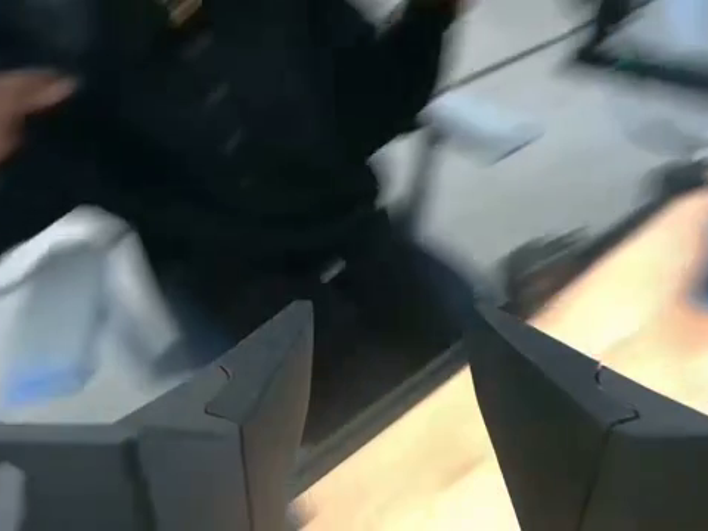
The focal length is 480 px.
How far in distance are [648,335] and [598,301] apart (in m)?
0.044

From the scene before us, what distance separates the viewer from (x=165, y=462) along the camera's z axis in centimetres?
4.0

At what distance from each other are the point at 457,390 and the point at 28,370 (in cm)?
45.9

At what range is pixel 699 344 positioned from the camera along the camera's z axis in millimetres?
339

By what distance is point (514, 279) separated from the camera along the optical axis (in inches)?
13.85

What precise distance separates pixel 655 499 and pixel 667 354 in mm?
346

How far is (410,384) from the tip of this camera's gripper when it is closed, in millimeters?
251

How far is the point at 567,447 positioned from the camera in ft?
0.219

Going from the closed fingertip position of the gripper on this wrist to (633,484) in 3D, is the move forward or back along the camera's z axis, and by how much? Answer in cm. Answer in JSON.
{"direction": "back", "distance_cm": 5.5}

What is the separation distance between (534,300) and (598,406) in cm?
32.3

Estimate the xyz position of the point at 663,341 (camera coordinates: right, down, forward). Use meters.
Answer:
(0.225, 0.055, 0.345)

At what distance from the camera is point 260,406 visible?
6.6 centimetres

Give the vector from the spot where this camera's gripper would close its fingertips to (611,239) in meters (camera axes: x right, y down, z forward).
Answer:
(0.224, -0.043, 0.323)

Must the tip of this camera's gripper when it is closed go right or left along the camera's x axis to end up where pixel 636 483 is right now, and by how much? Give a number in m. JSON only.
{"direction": "right", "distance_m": 0.022}

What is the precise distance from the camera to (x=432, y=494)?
0.290m

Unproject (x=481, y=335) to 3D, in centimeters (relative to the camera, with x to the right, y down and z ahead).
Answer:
(2.6, 1.4, 9.7)

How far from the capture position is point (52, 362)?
0.515 metres

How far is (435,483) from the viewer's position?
295mm

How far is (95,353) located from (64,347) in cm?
4.6

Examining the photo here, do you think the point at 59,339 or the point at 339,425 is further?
the point at 59,339

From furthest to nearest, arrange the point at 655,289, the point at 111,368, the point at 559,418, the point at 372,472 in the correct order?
the point at 111,368
the point at 655,289
the point at 372,472
the point at 559,418

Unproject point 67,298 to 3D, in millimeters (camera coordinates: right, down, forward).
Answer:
(-360, 42, 593)

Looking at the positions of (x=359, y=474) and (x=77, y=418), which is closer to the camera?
(x=359, y=474)

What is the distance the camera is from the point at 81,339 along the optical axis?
1.754ft

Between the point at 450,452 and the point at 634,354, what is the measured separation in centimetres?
15.4

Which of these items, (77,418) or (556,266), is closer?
(556,266)

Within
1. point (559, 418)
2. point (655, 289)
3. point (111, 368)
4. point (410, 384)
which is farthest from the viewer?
point (111, 368)
